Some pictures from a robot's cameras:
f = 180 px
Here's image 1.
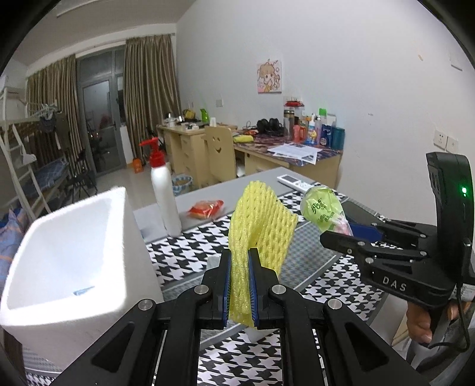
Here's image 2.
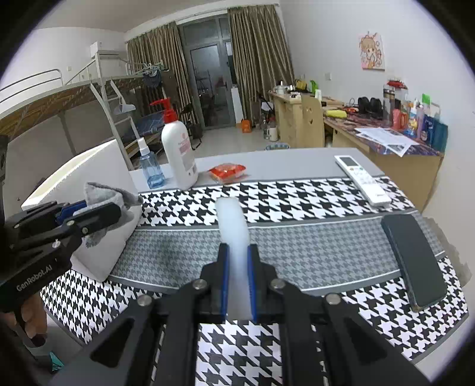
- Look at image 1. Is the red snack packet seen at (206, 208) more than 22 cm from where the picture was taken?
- Yes.
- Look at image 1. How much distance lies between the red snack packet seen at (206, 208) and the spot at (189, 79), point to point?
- About 310.9 cm.
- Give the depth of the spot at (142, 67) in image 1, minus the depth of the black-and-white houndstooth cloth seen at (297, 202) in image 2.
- 206.9 cm.
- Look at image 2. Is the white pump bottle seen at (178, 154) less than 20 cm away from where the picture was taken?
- No.
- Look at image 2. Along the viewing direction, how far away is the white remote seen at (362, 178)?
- About 29.5 cm.
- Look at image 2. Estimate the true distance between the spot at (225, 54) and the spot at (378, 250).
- About 408.5 cm.
